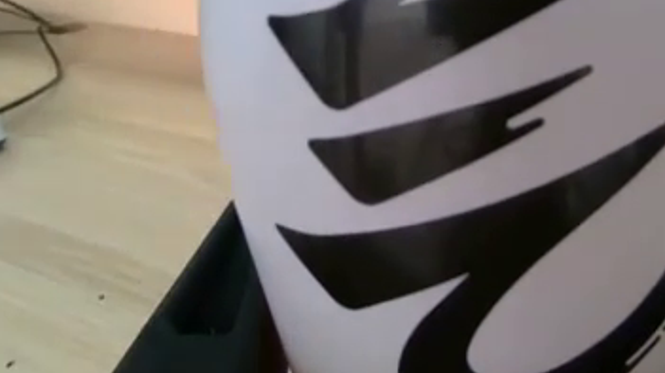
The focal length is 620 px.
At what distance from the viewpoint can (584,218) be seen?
0.06 metres

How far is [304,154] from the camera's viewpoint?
0.07 metres

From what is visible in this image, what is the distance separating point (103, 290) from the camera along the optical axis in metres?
0.38

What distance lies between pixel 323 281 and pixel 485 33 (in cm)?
3.4

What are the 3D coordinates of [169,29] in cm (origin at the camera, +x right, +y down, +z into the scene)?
(-19.7, -19.4, 80.7)

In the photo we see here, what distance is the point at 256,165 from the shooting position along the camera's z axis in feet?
0.23

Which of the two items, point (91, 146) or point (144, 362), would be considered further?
point (91, 146)

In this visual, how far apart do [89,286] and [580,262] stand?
0.37 m

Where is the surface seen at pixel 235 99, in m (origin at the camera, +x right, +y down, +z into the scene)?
(-0.010, -0.009, 0.069)

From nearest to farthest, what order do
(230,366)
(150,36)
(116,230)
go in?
1. (230,366)
2. (116,230)
3. (150,36)

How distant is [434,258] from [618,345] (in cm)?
2.5

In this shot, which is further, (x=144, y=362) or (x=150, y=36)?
(x=150, y=36)

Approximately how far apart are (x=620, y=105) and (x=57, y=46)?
0.82m

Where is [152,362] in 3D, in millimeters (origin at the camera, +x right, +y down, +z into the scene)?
(-21, 21, 79)

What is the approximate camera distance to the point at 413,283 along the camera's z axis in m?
0.07

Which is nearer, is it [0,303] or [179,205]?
[0,303]

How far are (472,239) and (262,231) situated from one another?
0.087 ft

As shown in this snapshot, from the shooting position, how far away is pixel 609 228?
0.06 m

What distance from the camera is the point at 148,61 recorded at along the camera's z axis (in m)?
0.71

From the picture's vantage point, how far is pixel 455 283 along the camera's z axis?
6.4cm

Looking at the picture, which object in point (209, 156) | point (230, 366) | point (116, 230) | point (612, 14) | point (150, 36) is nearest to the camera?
point (612, 14)

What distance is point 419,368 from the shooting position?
0.07m

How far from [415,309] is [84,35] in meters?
0.84
